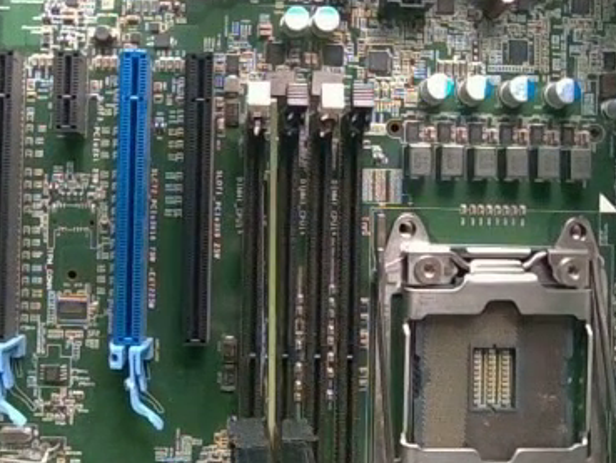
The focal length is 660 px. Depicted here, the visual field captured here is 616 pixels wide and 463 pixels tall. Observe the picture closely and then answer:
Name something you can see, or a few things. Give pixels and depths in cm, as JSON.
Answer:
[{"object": "CPU socket", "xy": [491, 366], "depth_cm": 22.1}, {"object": "motherboard", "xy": [87, 216], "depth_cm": 20.5}]

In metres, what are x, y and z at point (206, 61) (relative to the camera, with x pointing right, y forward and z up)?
(-0.032, 0.201, 0.053)

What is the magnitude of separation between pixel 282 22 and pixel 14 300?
0.402ft

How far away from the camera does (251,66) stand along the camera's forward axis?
21.0cm

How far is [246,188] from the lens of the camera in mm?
210

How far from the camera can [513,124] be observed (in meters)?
0.221

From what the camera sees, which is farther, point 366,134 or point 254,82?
point 366,134

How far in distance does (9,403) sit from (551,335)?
0.175m

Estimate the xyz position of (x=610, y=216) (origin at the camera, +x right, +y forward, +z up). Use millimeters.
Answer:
(99, 227, 5)

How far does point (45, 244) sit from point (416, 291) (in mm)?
118

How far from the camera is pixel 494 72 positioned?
0.722ft

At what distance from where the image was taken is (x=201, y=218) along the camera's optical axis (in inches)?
8.08

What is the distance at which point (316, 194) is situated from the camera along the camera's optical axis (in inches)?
8.32

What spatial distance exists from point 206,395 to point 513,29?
15.6 centimetres

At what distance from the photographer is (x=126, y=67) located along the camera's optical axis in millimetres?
197

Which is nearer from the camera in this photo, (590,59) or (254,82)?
(254,82)

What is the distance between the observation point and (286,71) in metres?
0.209
